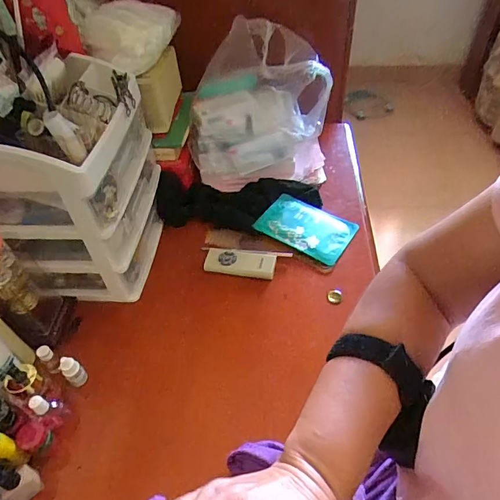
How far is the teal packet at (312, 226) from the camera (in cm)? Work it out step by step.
Edges: (267, 208), (346, 248)
Actual size: about 14.5 cm
Apparent size = sqrt((346 - 267)^2 + (248 - 208)^2) = 89 px
Focal length: about 410 px
Distance = focal length * actual size / apparent size = 410 * 14.5 / 89 = 66.8 cm
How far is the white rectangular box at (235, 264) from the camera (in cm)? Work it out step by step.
Edges: (205, 258), (275, 268)
Actual size: about 10.8 cm
Apparent size = sqrt((275 - 205)^2 + (268 - 258)^2) = 71 px
Distance = focal length * actual size / apparent size = 410 * 10.8 / 71 = 62.4 cm
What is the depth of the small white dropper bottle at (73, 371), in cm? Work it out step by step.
Edges: (61, 357), (84, 384)
Actual size: about 4.3 cm
Apparent size = sqrt((84 - 61)^2 + (384 - 357)^2) = 35 px
Distance = focal length * actual size / apparent size = 410 * 4.3 / 35 = 50.4 cm
